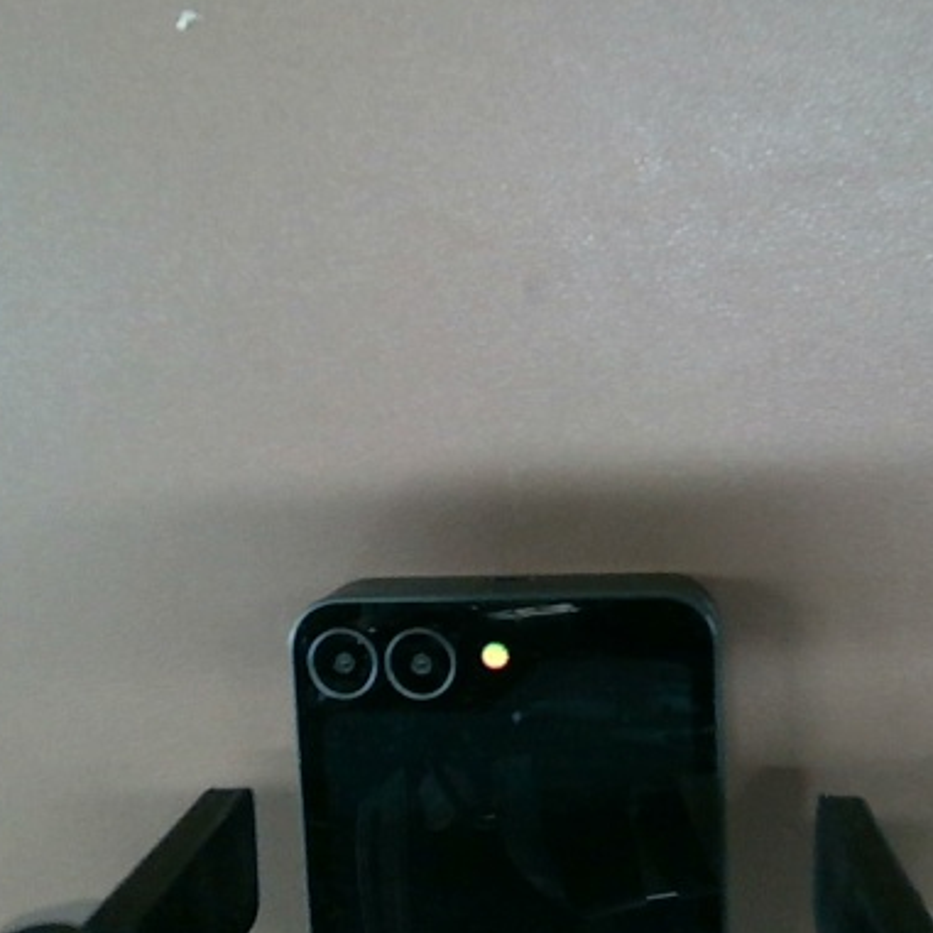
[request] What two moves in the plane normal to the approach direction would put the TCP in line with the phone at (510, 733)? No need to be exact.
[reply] left 0 cm and up 2 cm
